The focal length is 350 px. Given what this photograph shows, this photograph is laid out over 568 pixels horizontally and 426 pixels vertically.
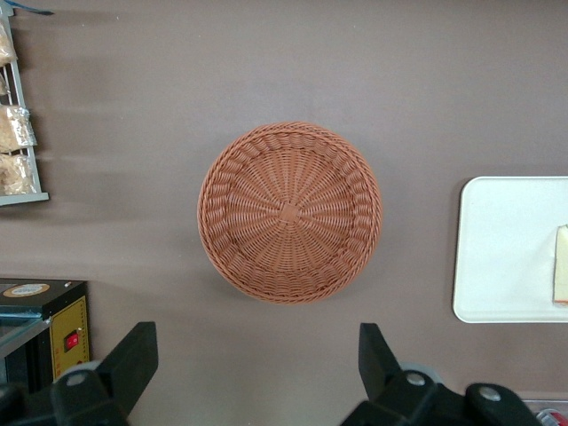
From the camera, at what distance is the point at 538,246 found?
60.8 centimetres

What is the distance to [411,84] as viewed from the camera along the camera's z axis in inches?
22.44

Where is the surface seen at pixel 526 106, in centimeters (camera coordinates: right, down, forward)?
(40.4, -18.6, 57.5)

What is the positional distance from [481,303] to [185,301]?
0.540m

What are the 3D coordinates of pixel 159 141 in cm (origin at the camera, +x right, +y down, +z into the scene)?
(-21.7, -13.0, 58.5)

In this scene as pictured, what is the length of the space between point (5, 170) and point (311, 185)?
19.28 inches

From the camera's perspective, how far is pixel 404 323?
24.87 inches

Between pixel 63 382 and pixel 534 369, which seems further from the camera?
pixel 534 369

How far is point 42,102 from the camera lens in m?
0.576

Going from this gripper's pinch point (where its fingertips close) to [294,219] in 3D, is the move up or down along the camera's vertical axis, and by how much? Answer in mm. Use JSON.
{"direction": "up", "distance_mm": 49}

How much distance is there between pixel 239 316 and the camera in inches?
24.84

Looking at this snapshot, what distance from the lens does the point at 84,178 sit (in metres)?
0.595

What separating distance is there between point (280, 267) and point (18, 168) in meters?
0.454

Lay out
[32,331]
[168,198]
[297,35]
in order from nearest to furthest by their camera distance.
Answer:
1. [32,331]
2. [297,35]
3. [168,198]

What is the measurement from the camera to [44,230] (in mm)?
609

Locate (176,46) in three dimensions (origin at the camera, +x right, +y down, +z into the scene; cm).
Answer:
(-18.1, -28.1, 56.3)

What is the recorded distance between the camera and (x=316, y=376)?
25.50 inches

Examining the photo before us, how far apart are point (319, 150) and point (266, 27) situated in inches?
8.62

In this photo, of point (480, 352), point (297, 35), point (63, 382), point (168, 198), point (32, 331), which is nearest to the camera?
point (63, 382)

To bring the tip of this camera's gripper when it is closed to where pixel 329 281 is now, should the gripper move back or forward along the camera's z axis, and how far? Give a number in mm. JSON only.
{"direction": "forward", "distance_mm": 410}

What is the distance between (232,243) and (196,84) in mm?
273

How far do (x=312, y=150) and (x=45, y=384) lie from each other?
0.545m

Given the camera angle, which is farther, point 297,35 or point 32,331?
point 297,35

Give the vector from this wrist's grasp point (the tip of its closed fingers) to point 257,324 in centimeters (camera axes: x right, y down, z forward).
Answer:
(-4.0, 14.4, 46.9)

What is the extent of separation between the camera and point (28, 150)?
0.555 metres

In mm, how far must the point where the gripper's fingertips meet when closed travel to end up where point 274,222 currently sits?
430

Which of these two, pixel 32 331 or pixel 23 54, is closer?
pixel 32 331
